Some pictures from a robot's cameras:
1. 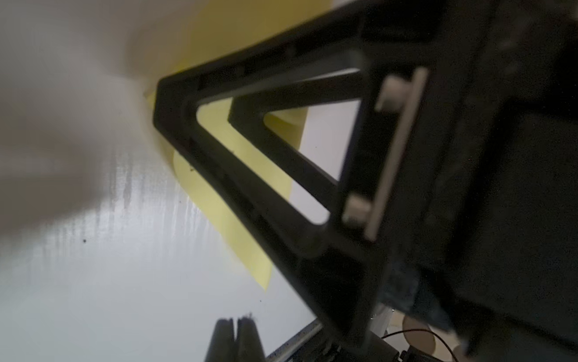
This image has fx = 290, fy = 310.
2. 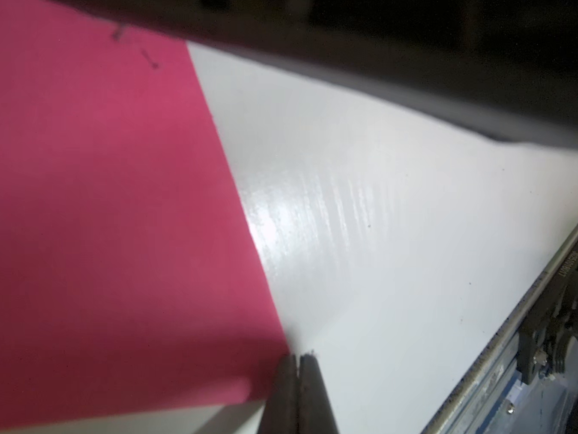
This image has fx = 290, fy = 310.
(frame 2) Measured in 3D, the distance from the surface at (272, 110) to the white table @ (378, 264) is 72 mm.
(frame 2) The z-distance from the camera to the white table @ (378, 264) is 116 mm.
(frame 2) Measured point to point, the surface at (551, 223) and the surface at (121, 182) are 306 mm apart.
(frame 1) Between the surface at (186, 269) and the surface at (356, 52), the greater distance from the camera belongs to the surface at (186, 269).
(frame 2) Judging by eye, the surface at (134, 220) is 67 mm from the camera.
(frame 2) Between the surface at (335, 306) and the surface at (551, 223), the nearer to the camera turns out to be the surface at (335, 306).
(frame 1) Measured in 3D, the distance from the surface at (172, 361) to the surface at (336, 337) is 144 mm.
